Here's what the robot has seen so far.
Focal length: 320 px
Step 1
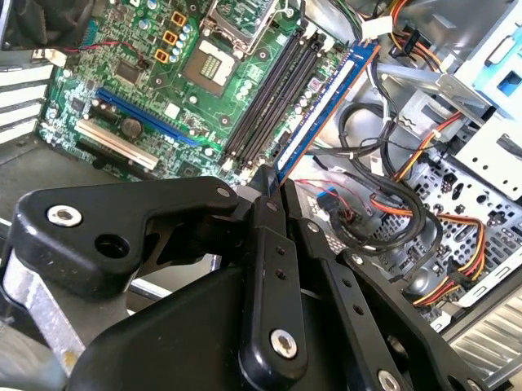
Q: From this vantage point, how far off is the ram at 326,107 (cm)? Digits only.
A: 14.1
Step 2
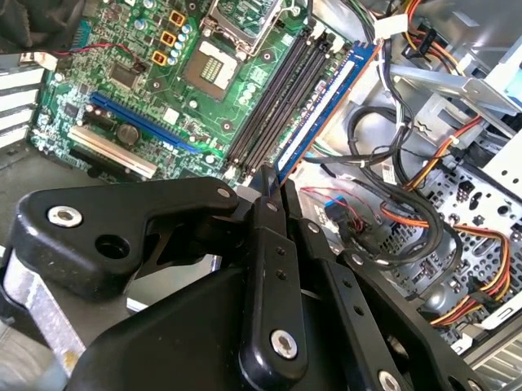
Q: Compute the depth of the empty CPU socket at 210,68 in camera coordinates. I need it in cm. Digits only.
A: 29.6
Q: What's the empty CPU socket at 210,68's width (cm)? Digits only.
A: 4.3
